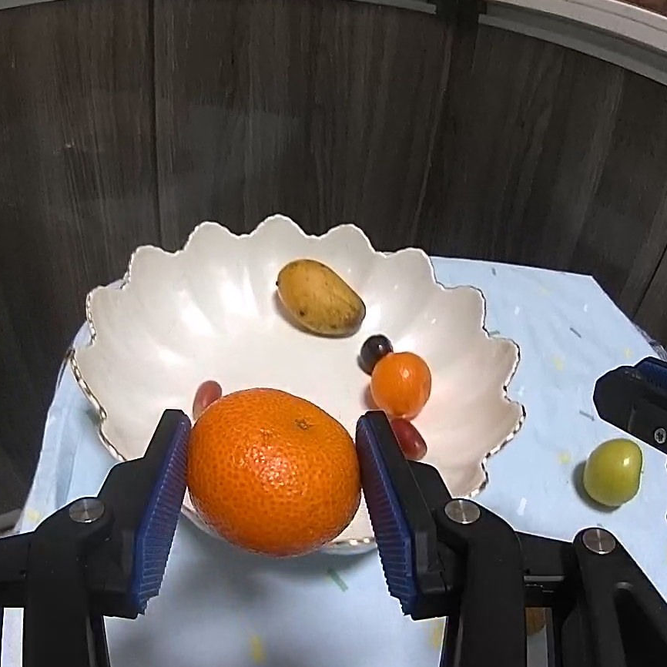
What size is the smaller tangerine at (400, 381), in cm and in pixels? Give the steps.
Physical size ≈ 4.4 cm
Opposite edges: (396, 417), (405, 351)
Size in pixels = √((405 − 396)² + (417 − 351)²) = 67 px
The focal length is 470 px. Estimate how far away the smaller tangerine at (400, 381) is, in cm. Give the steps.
Distance from the camera = focal length × physical size ÷ size in pixels = 470 × 4.4 ÷ 67 = 30.9 cm
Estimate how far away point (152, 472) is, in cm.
8.7
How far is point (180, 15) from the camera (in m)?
0.380
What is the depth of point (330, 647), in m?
0.193
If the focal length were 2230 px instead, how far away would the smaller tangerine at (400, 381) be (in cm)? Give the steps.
Distance from the camera = focal length × physical size ÷ size in pixels = 2230 × 4.4 ÷ 67 = 146.4 cm
